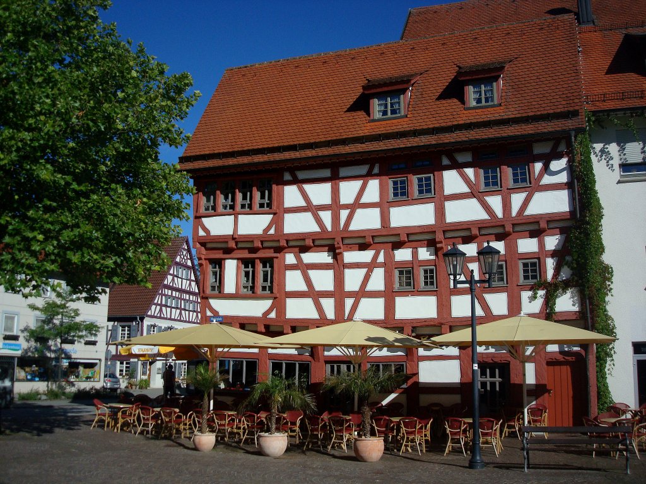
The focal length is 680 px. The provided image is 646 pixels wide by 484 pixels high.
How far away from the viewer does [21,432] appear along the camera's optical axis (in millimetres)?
17172

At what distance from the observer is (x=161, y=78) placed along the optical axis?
17.9m

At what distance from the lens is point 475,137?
62.0 feet

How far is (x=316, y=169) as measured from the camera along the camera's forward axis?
2078 cm

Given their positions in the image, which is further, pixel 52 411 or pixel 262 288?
pixel 52 411

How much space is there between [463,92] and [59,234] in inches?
487

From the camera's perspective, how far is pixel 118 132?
16.1 metres

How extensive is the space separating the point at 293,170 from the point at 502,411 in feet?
31.0

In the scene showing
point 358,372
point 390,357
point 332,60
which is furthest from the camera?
point 332,60

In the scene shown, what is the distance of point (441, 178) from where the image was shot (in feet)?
63.7

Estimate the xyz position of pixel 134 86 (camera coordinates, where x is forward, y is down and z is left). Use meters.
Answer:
(16.44, -3.78, 4.57)

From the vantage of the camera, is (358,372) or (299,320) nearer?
(358,372)

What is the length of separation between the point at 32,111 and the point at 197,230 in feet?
27.2

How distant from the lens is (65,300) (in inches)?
1474

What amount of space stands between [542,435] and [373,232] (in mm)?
7095

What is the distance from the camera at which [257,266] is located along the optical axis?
2080 cm

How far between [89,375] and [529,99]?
31559 mm

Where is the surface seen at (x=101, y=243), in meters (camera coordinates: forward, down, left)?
(14.66, 0.03, 4.80)

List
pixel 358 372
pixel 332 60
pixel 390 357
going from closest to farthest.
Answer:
pixel 358 372, pixel 390 357, pixel 332 60

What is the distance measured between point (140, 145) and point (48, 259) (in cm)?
388

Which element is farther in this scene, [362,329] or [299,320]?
[299,320]

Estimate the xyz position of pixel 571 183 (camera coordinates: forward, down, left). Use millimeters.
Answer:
(18109, -1562, -6643)

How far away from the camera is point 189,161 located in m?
22.0
